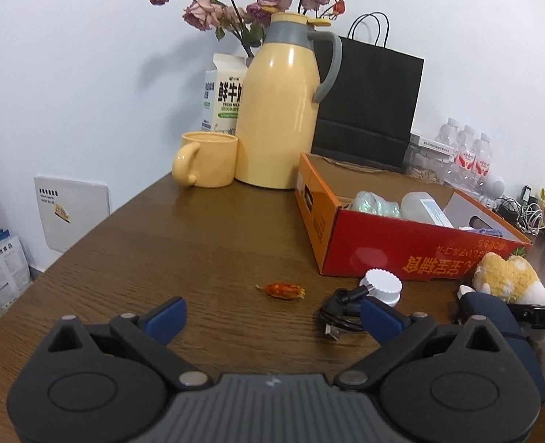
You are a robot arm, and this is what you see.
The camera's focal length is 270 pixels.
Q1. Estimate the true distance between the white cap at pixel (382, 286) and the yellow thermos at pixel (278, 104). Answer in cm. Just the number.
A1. 31.7

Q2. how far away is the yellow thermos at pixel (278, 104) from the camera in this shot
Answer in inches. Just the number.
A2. 16.1

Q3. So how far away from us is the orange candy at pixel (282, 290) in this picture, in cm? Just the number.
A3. 21.4

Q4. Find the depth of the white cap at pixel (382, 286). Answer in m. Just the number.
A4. 0.226

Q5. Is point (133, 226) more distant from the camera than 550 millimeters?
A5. No.

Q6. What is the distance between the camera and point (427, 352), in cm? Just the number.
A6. 7.5

